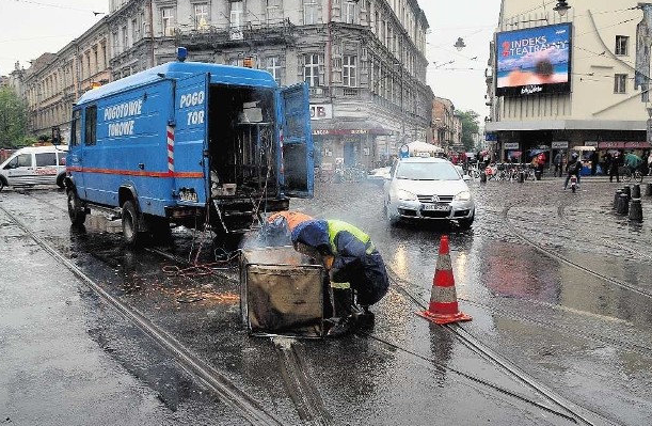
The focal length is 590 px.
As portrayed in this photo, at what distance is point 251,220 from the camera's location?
10.0 m

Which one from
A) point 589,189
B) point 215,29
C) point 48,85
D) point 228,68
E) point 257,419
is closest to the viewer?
point 257,419

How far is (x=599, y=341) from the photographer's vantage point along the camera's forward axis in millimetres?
5643

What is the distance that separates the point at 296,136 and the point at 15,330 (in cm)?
601

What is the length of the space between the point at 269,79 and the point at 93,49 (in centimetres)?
5361

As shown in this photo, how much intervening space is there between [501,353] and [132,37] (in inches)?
1866

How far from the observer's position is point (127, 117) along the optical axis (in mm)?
10939

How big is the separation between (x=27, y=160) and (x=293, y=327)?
2615 cm

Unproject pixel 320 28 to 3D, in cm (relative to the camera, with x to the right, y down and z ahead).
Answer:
(-34, -1177, 3781)

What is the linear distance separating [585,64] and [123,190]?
38.9 meters

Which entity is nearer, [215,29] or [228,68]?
[228,68]

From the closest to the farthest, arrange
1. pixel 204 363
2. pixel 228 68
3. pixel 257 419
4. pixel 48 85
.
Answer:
pixel 257 419, pixel 204 363, pixel 228 68, pixel 48 85

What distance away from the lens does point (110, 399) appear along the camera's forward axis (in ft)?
14.3

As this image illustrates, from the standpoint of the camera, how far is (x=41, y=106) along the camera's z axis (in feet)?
262

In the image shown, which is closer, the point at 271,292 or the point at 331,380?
the point at 331,380

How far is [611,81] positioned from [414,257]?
38438 millimetres

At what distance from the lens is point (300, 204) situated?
20.0 metres

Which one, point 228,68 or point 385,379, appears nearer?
point 385,379

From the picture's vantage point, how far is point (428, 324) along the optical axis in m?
6.20

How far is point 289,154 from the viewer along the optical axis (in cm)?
1096

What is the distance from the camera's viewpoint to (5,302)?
7.22 metres

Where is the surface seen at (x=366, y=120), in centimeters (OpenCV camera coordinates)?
(267, -611, 3895)

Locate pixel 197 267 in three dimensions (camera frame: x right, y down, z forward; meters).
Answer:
(-1.93, 0.82, 8.93)
